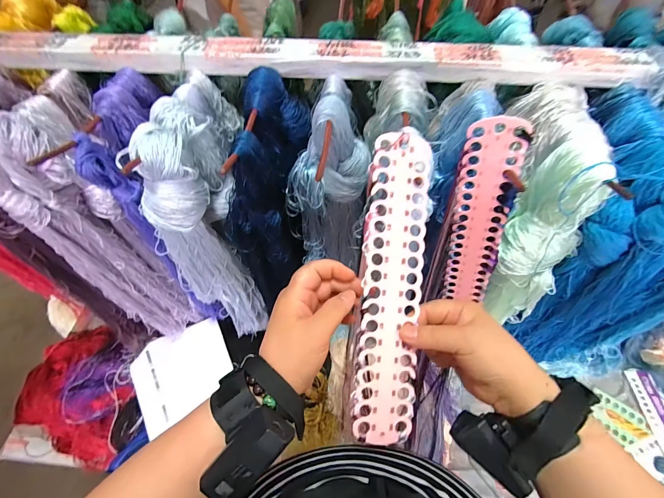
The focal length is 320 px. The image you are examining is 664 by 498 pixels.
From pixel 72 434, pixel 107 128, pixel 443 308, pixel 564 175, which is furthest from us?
pixel 72 434

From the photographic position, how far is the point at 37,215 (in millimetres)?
423

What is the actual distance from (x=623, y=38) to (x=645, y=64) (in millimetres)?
202

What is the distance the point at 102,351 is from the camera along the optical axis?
31.14 inches

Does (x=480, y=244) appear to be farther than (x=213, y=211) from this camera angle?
No

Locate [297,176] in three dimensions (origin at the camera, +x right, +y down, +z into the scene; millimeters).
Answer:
(-53, -110, 482)

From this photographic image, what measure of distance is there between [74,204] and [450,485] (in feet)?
1.985

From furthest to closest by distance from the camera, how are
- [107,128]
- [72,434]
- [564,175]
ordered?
[72,434] > [107,128] > [564,175]

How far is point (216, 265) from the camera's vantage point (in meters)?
0.517

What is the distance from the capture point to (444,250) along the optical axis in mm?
453

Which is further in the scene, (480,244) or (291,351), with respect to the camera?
(480,244)

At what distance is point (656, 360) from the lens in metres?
0.798

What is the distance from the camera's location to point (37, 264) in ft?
1.786

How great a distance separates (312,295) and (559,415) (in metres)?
0.222

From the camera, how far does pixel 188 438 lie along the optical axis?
0.263m

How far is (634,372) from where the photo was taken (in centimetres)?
76.6

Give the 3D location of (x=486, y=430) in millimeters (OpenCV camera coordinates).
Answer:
(132, 156, 270)

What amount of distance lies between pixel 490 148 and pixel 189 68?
417 mm

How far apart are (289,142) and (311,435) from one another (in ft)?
2.041

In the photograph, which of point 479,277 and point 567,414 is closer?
point 567,414

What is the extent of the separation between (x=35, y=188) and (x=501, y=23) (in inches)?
30.34

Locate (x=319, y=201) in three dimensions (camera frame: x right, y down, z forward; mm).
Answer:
(-19, -75, 498)

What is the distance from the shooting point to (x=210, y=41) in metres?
0.458
